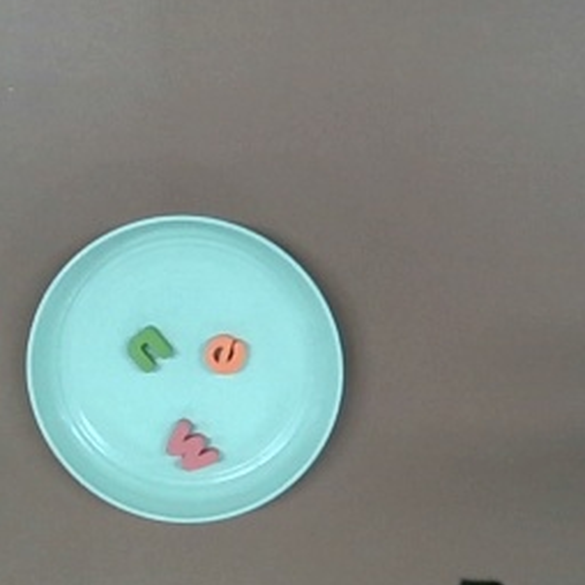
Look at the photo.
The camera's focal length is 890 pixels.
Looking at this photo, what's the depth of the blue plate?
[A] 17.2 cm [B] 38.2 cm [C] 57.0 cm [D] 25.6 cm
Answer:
C
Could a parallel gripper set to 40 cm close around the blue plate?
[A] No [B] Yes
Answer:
B
